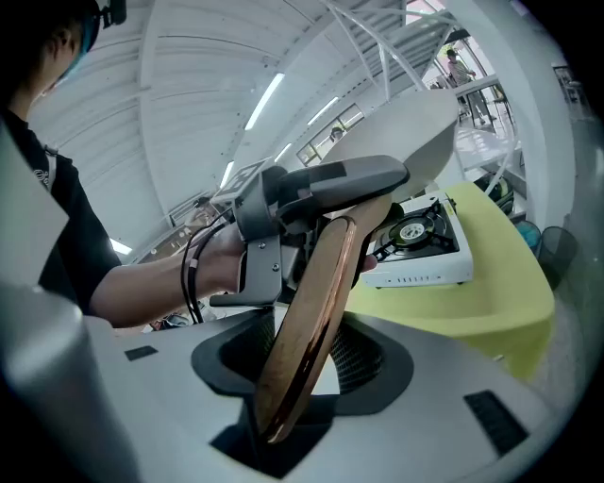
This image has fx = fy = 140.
The photo places the spot at (366, 273) at a depth of 36 centimetres.
The spot at (181, 191) appears at a camera distance of 294 centimetres.
The distance of the spot at (416, 310) from the spot at (389, 238) is about 21 centimetres.
The distance between the lens and the spot at (229, 119) is 206 centimetres.
The distance between the lens and the spot at (300, 110) is 339 centimetres.
The distance from the camera to the spot at (193, 293) comes out to 12 centimetres.
Of the spot at (416, 310) and the spot at (389, 238), the one with the larger depth is the spot at (389, 238).
